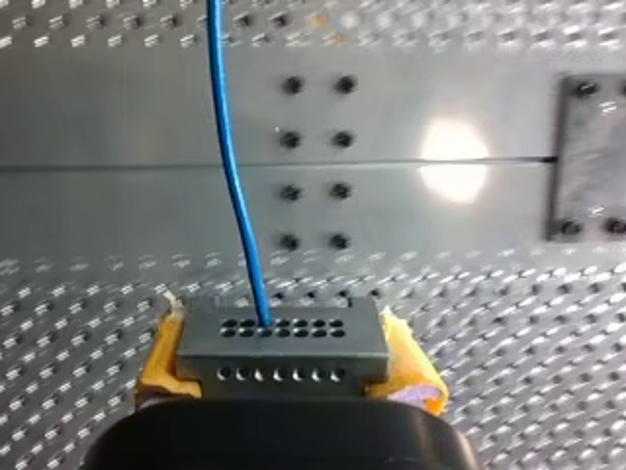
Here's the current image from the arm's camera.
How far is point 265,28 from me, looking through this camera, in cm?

33.4 centimetres, roughly.

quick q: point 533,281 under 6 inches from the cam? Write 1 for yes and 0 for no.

0

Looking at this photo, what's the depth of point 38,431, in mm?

357 millimetres from the camera.

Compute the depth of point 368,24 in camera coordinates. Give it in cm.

34.0 centimetres.

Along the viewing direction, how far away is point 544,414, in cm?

39.9 centimetres from the camera.

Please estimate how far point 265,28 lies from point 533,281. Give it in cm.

Best guess: 22.5 centimetres.

